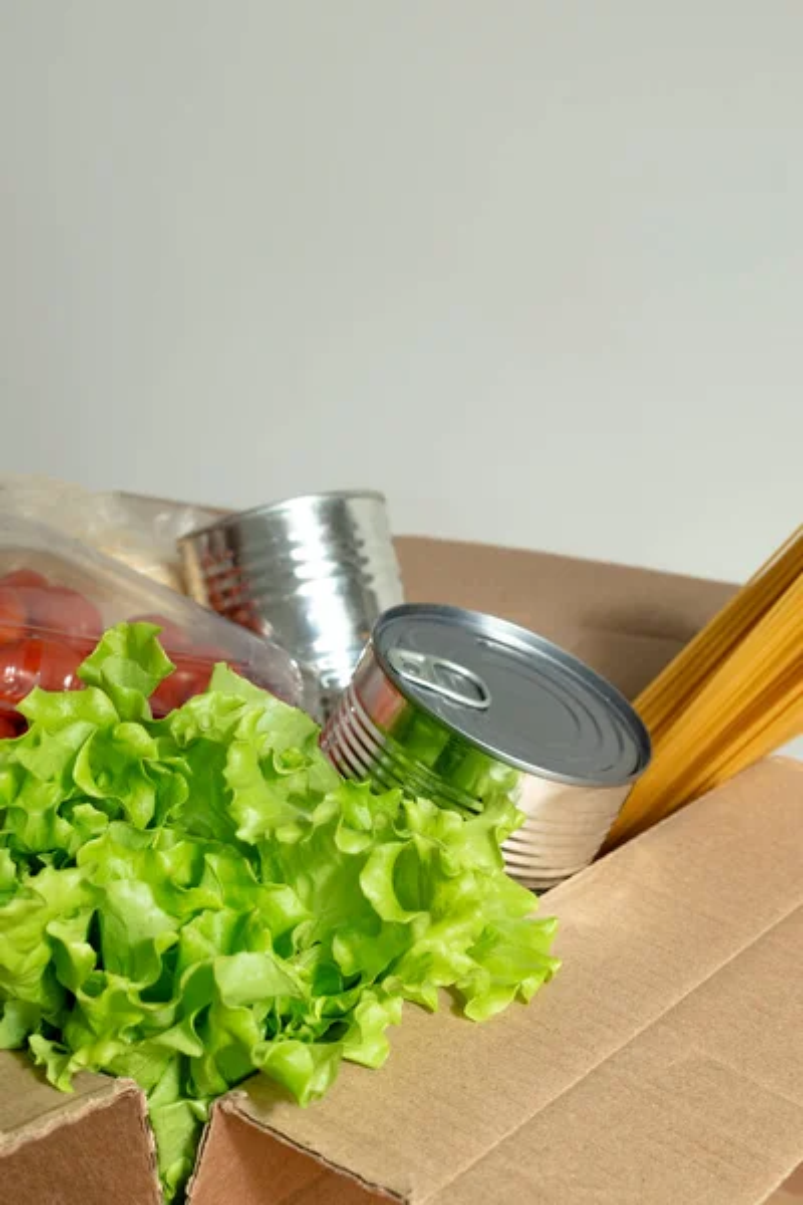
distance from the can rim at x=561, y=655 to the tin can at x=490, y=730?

7.4 centimetres

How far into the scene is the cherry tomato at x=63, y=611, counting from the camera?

82.6 centimetres

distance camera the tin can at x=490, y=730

76.5 centimetres

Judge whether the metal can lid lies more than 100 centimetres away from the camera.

nope

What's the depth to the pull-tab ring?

78.2 centimetres

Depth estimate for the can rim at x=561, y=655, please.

83.0 centimetres

